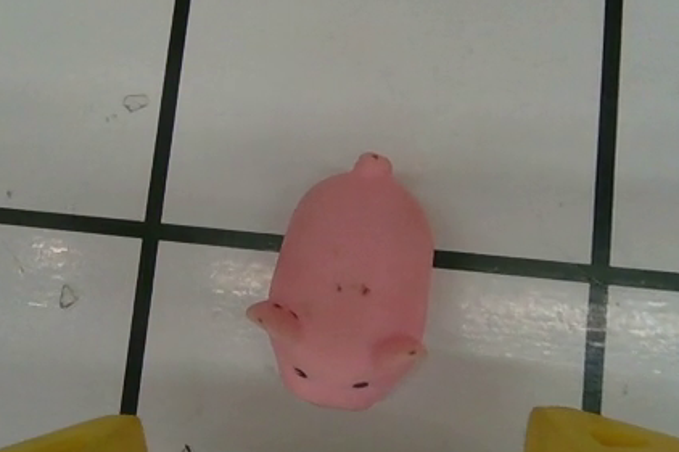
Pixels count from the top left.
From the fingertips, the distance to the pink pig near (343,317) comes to 2.7 cm.
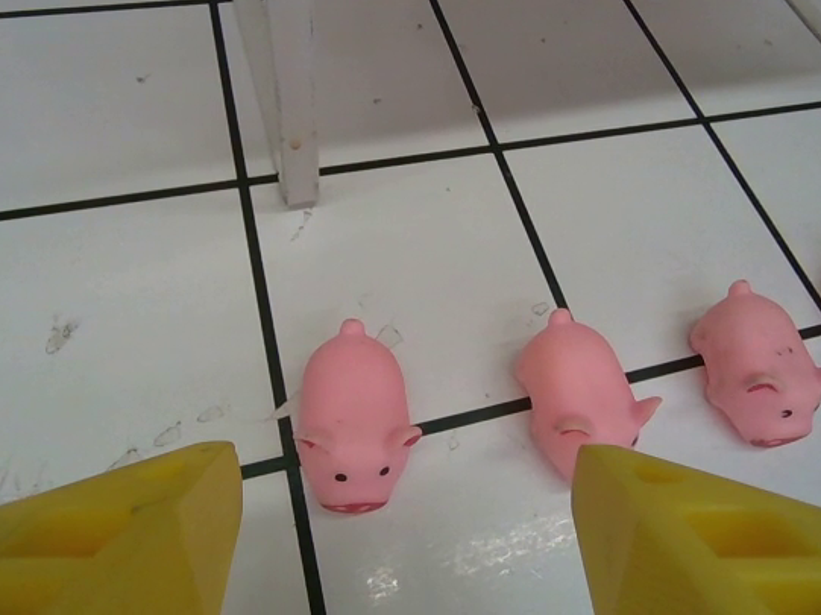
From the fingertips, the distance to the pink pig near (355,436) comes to 6.3 cm.
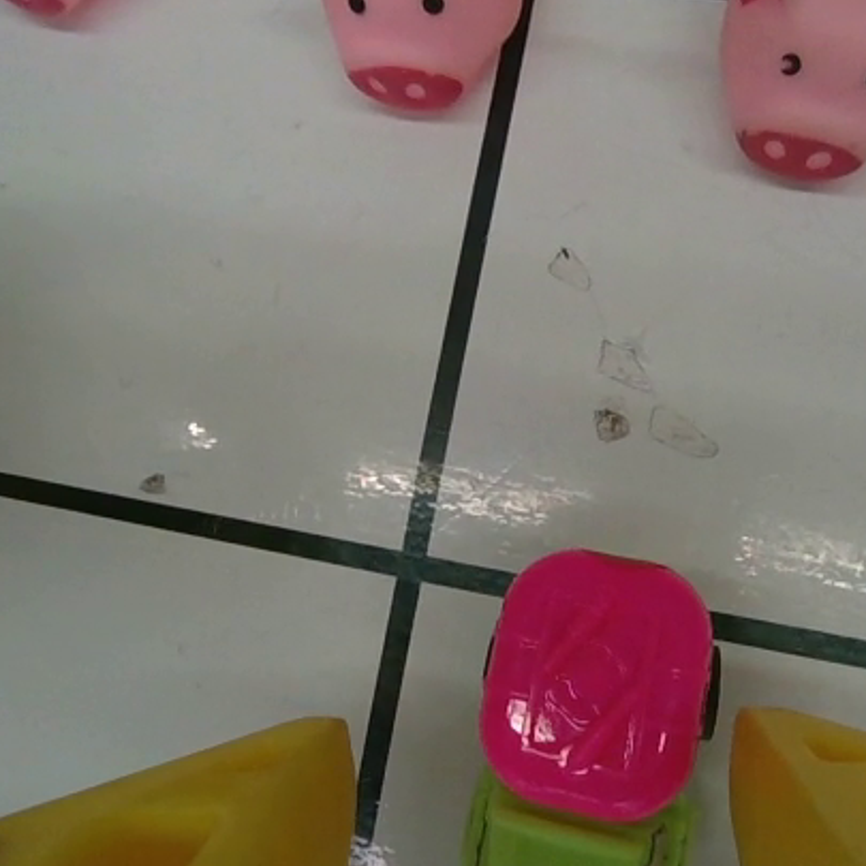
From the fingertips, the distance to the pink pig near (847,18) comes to 9.9 cm.
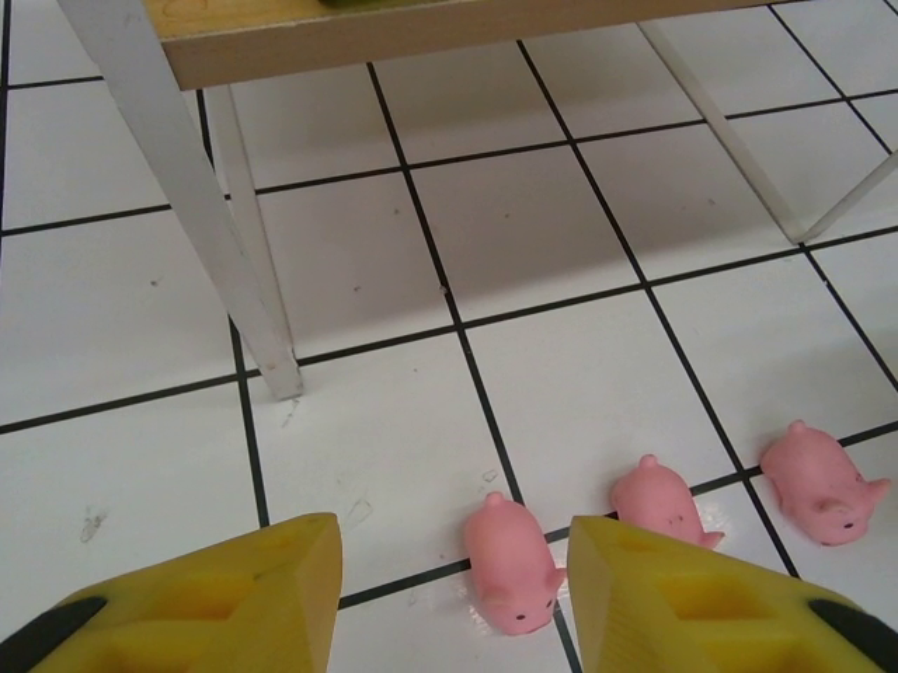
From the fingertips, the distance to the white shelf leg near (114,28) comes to 10.3 cm.
